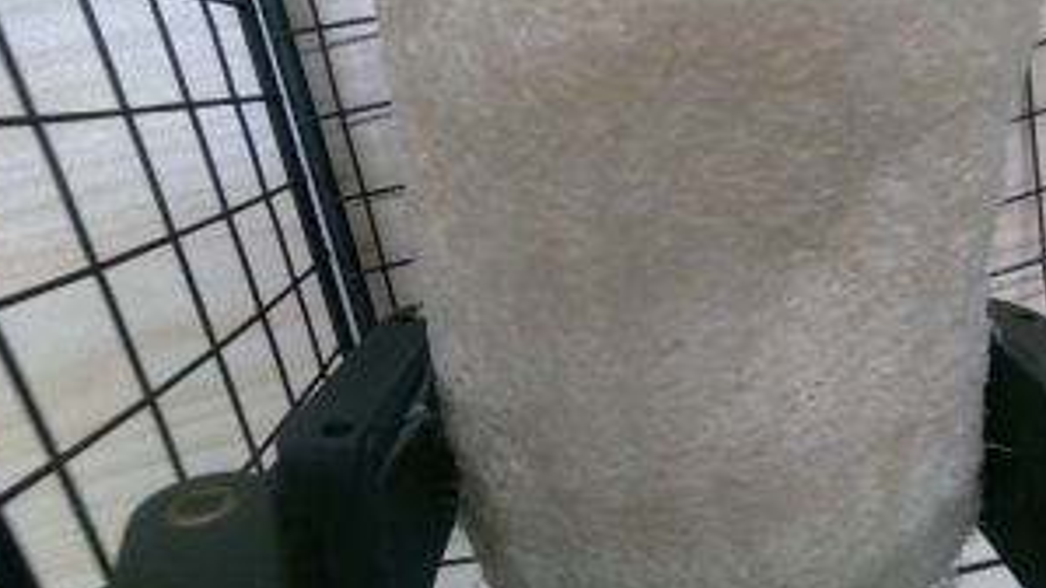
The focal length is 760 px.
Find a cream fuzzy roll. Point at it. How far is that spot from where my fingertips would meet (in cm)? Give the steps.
Where the fingertips would meet: pixel (698, 348), depth ~ 11.4 cm
Cream fuzzy roll: pixel (708, 57), depth ~ 4.9 cm
Ahead = object depth - fingertip depth = 4.9 - 11.4 = -6.5 cm
Right of the fingertips ~ -0.5 cm
Down from the fingertips ~ -2.3 cm
Total distance = sqrt(ahead**2 + right**2 + down**2) = sqrt((-6.5)**2 + (-0.5)**2 + (-2.3)**2) = 6.9 cm
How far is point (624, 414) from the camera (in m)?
0.059
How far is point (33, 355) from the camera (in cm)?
13.0
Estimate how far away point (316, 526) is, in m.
0.069
